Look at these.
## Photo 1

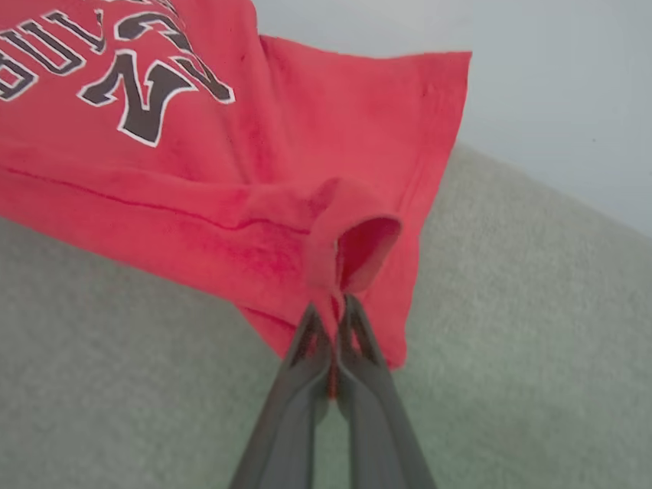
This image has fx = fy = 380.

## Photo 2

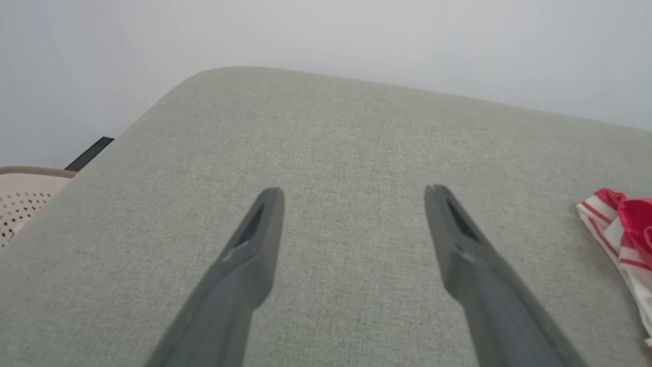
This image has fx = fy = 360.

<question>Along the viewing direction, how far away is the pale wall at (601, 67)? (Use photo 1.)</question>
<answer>0.315 m</answer>
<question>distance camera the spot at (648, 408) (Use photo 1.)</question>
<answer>0.188 m</answer>
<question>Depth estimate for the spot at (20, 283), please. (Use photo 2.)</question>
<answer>0.238 m</answer>
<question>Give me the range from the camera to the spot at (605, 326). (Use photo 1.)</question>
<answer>0.208 m</answer>
